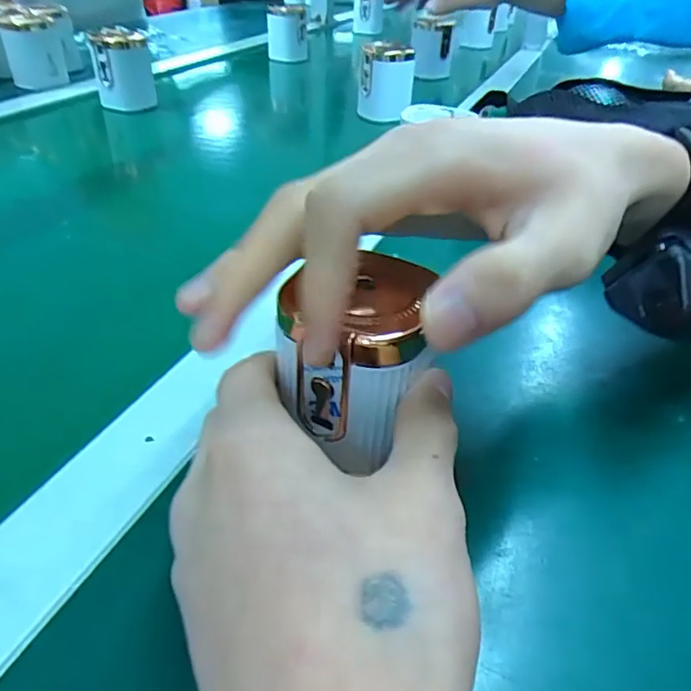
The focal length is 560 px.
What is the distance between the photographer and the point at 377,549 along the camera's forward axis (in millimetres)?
128

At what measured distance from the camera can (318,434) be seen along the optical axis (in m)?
0.205

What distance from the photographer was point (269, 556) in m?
0.125

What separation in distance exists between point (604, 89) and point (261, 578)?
1.653 feet

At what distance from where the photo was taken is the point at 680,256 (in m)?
0.217

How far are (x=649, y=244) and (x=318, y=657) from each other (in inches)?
8.30

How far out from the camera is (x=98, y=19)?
1130 millimetres

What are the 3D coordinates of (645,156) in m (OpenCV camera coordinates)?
(0.111, -0.070, 0.209)

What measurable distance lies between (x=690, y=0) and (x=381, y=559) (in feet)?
2.803

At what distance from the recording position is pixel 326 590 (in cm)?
11.9

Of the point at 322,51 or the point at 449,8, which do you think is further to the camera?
the point at 322,51

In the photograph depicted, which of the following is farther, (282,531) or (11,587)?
(11,587)

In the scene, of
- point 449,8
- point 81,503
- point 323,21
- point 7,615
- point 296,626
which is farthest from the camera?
point 323,21

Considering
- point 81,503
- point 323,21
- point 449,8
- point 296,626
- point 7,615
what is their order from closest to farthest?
point 296,626, point 7,615, point 81,503, point 449,8, point 323,21

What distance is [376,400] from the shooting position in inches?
7.37

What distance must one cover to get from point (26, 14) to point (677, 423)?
821 millimetres

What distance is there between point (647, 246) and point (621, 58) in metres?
0.983

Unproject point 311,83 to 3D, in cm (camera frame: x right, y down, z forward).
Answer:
(-5.5, -42.5, 91.0)

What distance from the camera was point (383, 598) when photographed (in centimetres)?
11.9

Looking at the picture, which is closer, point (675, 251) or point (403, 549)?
point (403, 549)

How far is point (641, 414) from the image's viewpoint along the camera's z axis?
265 mm

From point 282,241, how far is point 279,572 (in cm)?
9.9

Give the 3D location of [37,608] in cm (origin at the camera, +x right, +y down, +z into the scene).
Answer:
(-9.7, 8.3, 17.8)
